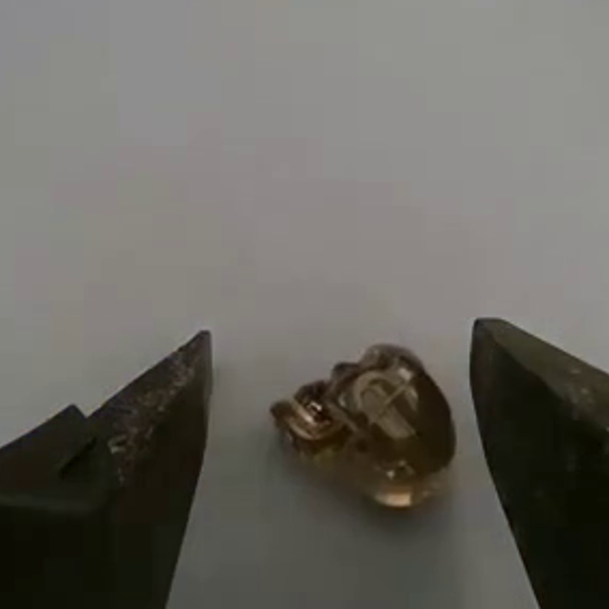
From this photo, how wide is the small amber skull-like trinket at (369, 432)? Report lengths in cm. 2.1 cm
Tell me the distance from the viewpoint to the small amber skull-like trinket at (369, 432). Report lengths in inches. 3.9 in
